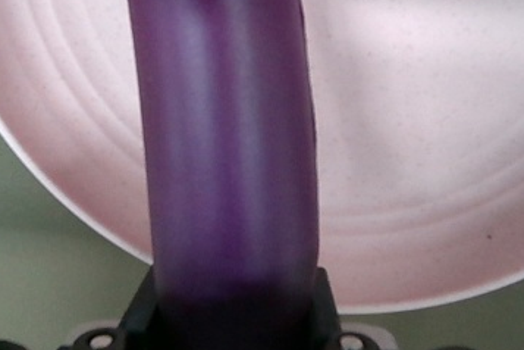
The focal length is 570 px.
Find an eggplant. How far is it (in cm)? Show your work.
Position in the image: (217, 84)
Opposite edges: (141, 102), (310, 92)
Size in the image = √((310 − 141)² + (102 − 92)²) = 169 px
Physical size ≈ 3.5 cm
Distance = focal length × physical size ÷ size in the image = 570 × 3.5 ÷ 169 = 11.8 cm
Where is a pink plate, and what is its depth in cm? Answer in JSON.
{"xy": [504, 40], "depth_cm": 14.9}
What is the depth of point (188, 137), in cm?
11.3
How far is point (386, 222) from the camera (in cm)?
16.8
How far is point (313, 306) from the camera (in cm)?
13.7
